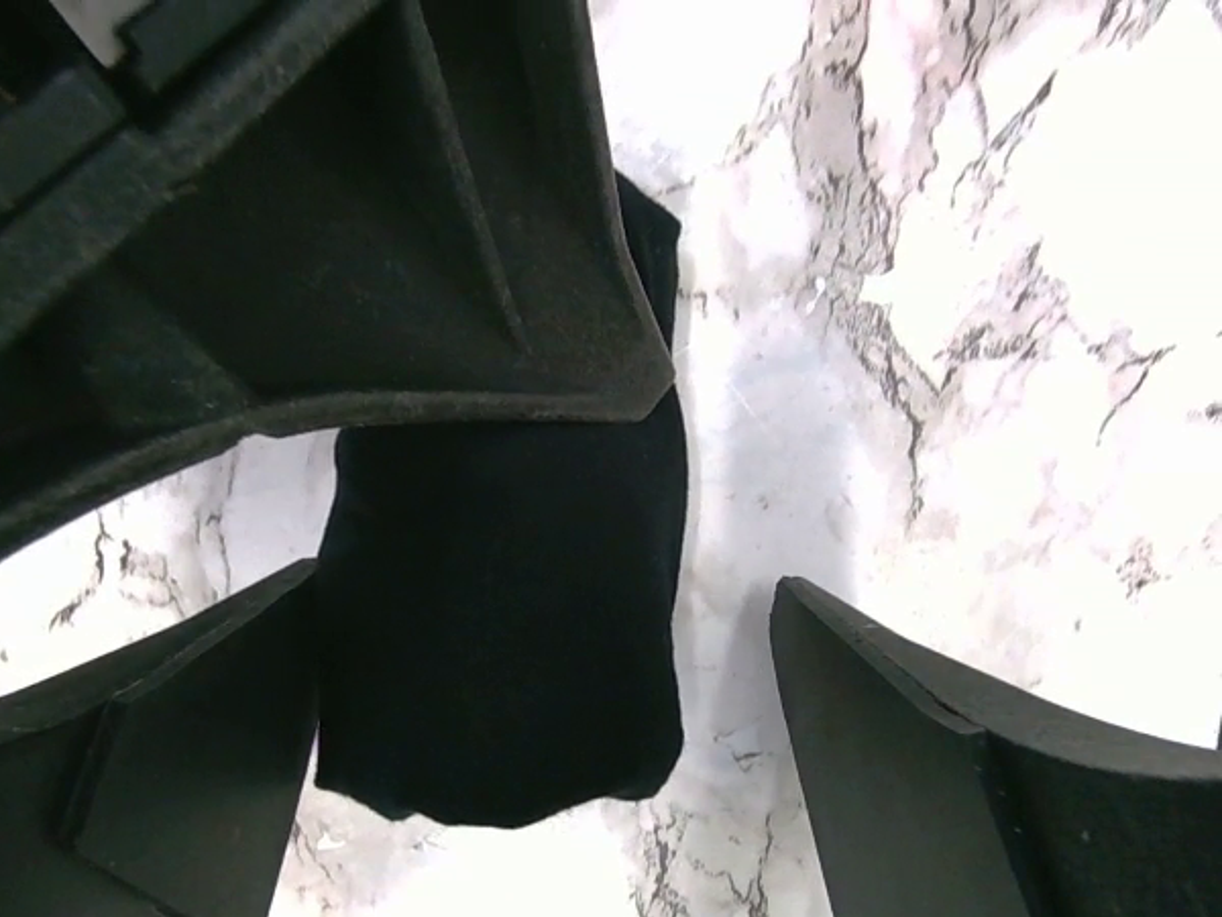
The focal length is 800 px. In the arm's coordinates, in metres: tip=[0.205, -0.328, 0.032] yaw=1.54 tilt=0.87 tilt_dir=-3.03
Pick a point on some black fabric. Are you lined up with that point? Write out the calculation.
Black fabric: pixel (500, 559)
Going straight down, the gripper lands at: (541, 599)
Gap right in the image: about 0.000 m
Gap up in the image: about 0.010 m
Image right, in the arm's axes = (cos(yaw), sin(yaw)) = (cos(1.54), sin(1.54)) = (0.031, 1.000)
Image up, in the arm's axes = (-sin(yaw), cos(yaw)) = (-1.000, 0.031)
Move = gap right * image right + gap up * image up = 0.000 * (0.031, 1.000) + 0.010 * (-1.000, 0.031) = (-0.010, 0.000) m
Goal = tip + move = (0.205, -0.328) + (-0.010, 0.000) = (0.195, -0.328) m
Length of the move = sqrt((-0.010)^2 + 0.000^2) = 0.010 m
Lined up (within 0.02 m)? 0.010 < 0.02, so yes
